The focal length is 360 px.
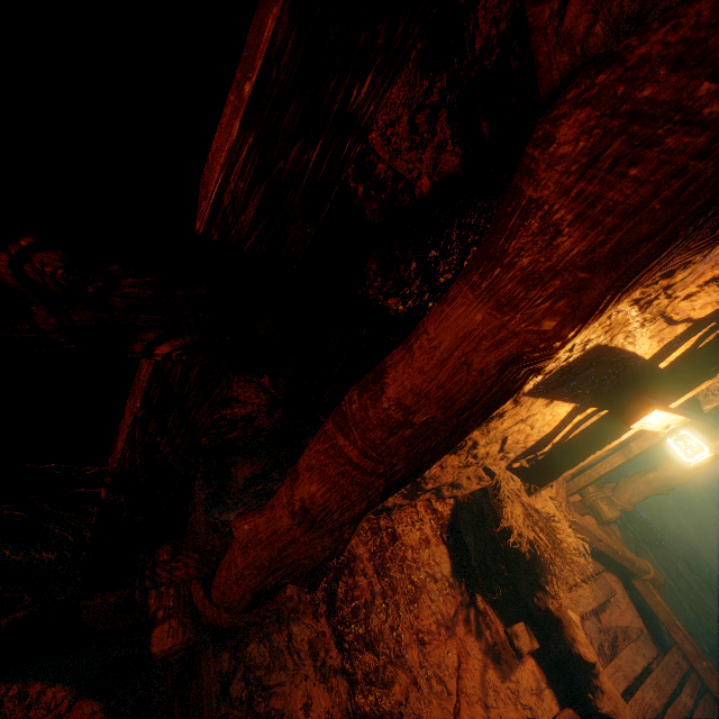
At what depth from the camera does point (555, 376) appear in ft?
9.73

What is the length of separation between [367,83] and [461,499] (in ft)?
15.1

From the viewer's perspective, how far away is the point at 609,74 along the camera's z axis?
0.67m

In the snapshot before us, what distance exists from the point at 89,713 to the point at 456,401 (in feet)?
9.48

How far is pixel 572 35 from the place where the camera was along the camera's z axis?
1203 millimetres

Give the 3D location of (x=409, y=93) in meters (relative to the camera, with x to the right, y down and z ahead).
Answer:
(0.16, -0.86, 1.17)

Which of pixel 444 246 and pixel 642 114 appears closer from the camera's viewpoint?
pixel 642 114

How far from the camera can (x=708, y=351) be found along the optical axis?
338cm

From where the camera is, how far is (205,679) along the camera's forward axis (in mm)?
1953

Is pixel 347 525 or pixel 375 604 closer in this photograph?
pixel 347 525

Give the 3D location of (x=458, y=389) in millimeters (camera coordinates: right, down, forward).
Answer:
(261, 78, 944)

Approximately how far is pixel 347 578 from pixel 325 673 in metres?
0.71

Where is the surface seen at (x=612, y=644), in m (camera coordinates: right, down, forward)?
(3.45, 3.88, 4.90)

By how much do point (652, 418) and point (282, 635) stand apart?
3.76m

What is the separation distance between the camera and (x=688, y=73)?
2.02 ft

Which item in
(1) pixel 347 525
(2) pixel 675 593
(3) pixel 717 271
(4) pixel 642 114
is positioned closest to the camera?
(4) pixel 642 114

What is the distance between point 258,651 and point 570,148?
3.42 m

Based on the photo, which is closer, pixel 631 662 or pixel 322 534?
pixel 322 534

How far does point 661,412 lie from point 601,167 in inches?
143

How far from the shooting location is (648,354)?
3.47 meters

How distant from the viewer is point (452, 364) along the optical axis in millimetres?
935

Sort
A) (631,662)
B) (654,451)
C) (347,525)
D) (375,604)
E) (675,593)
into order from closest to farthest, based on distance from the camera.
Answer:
(347,525) → (375,604) → (631,662) → (675,593) → (654,451)

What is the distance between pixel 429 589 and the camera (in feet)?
12.4
